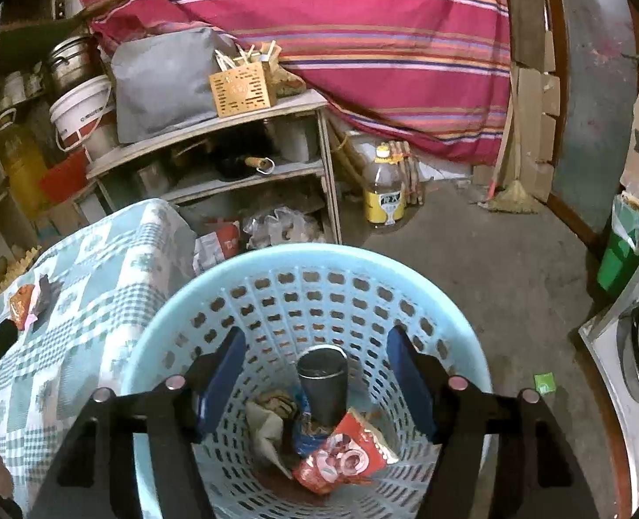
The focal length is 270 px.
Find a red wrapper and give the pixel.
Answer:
(344, 457)

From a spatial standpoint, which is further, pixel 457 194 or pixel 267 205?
pixel 457 194

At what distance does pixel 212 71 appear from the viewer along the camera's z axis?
57.7 centimetres

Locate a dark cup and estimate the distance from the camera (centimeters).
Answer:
[323, 385], 25.7 centimeters

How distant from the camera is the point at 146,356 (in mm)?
166

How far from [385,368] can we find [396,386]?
24mm

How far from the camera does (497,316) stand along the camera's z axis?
703 millimetres

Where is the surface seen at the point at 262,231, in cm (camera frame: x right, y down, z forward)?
(-19.6, -9.7, 92.2)

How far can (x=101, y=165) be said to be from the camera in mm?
633

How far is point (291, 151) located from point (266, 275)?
2.007 feet

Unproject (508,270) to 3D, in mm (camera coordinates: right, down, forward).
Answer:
(700, 41, 824)

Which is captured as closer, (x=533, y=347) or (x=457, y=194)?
(x=533, y=347)

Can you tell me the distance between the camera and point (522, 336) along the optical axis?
63.0 cm

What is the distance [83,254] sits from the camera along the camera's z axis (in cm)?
34.8

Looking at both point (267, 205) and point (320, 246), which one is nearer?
point (320, 246)

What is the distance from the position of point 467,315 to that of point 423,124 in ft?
2.609

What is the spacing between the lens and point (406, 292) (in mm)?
204

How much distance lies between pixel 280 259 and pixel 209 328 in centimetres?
9.3

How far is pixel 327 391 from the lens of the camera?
0.846ft
